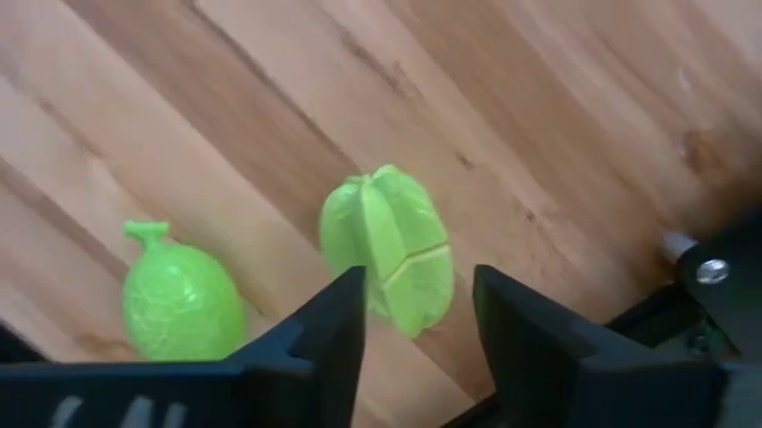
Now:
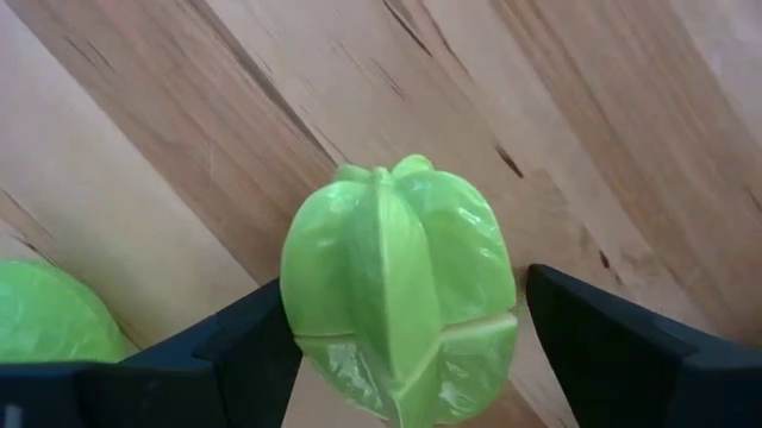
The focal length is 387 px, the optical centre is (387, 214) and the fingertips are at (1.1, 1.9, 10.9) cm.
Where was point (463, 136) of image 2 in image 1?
[431, 144]
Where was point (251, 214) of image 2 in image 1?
[300, 195]
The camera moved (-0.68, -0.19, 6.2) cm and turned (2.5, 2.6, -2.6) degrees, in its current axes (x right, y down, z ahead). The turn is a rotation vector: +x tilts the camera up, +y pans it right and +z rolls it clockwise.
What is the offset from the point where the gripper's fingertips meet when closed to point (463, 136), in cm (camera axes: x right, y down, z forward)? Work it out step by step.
Same point in image 1: (431, 144)
Lens distortion: small
Corrected for the turn = (431, 144) rotated by (-2.5, -2.6, 2.6) degrees = (416, 163)
Parallax in x = 416 - 463 = -47 px
Pixels from centre = 416 - 387 = 29 px
Depth = (focal length · move right - pixels from centre · move ahead) / parallax = (387 · (-0.68) - 29 · 6.2) / (-47) = (-263.16 - 179.8) / (-47) = -442.96 / (-47) = 9.4 cm
Right of the camera = (x - centre x) · depth / focal length = (463 - 387) · 9.4 / 387 = 1.8 cm
Down from the camera = (y - centre y) · depth / focal length = (136 - 214) · 9.4 / 387 = -1.9 cm
From the fingertips = (right, down, depth) - fingertips = (1.8, -1.9, 9.4) - (1.1, 1.9, 10.9) = (0.7, -3.8, -1.5) cm
Would the fingertips close on that exact spot? no
